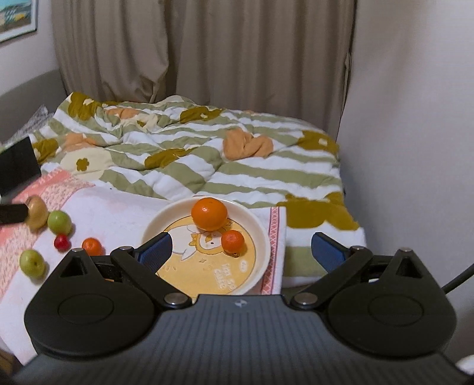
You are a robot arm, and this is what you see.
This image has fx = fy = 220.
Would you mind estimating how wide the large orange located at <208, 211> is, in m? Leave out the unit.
0.057
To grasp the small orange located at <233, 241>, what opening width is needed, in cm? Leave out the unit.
3.6
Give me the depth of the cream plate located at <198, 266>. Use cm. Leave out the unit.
31.3
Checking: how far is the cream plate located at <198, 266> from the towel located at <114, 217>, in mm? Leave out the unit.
201
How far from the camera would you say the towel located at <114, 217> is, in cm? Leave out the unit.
37.7
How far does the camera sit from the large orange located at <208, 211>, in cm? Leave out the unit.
34.7
